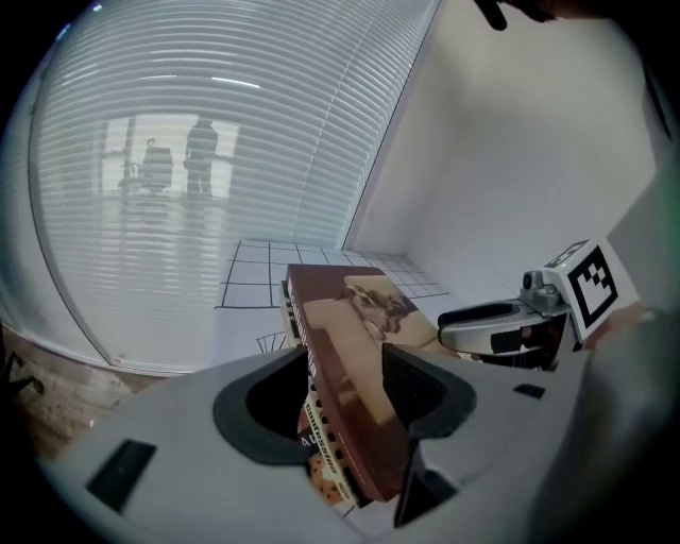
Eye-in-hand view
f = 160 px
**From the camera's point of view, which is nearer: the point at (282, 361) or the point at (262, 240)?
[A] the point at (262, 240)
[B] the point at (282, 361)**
B

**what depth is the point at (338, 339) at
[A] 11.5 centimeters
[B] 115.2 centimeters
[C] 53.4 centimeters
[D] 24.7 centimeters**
A

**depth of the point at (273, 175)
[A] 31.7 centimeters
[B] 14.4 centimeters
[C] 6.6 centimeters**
A

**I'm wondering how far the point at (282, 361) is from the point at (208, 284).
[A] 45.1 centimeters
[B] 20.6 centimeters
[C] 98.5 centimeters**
A

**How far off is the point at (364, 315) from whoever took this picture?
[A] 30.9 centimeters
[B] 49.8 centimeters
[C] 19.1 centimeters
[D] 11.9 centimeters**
D

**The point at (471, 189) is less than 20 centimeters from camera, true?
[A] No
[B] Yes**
A

